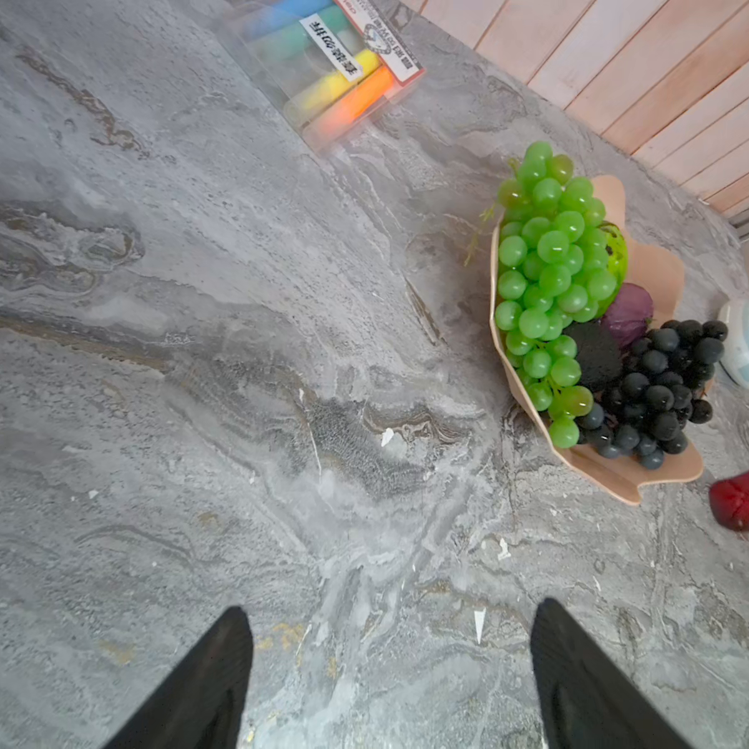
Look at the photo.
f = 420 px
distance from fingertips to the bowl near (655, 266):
406 mm
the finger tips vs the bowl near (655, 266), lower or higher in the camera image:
lower
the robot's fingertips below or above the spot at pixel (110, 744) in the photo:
above
